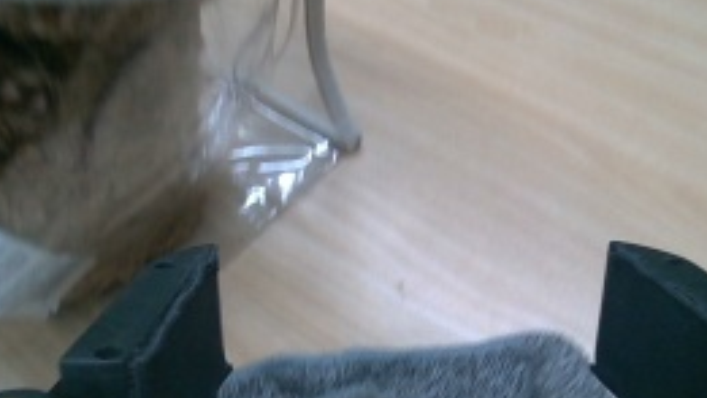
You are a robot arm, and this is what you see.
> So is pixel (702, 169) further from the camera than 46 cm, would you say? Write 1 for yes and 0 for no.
0
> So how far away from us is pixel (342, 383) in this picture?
22.3 cm
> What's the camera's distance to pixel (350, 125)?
32.2 cm
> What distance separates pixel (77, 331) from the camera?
26.5 cm
